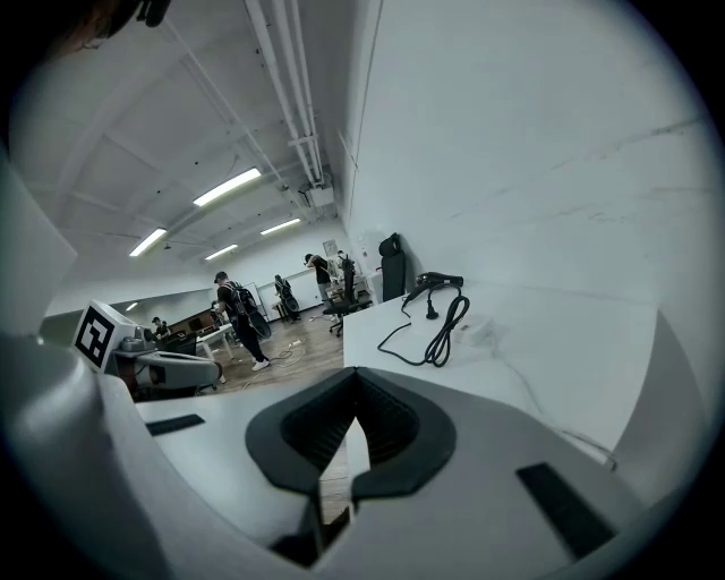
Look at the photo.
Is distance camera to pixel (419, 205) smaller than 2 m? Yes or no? Yes.
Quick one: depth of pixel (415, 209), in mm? That's 997 mm.
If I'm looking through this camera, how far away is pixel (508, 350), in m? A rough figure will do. I'd say 0.25 m.
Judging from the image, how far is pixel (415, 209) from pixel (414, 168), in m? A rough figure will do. ~0.25 m
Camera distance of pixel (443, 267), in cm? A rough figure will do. The depth is 92 cm.
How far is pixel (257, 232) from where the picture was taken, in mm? Around 4710 mm.
